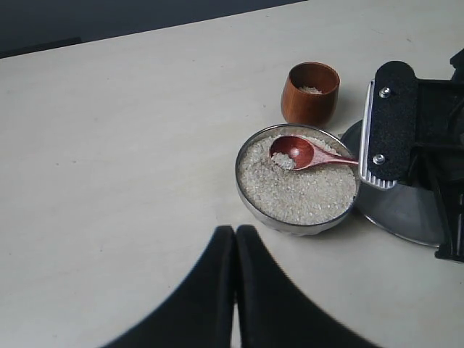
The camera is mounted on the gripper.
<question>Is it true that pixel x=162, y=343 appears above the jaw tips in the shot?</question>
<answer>No</answer>
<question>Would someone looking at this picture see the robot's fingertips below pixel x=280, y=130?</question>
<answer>Yes</answer>
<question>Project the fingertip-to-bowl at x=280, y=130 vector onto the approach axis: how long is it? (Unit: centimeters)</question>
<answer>32.4 cm</answer>
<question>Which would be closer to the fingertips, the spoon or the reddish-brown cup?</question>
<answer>The spoon</answer>
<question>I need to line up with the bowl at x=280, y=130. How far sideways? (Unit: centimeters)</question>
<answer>Right: 6.1 cm</answer>
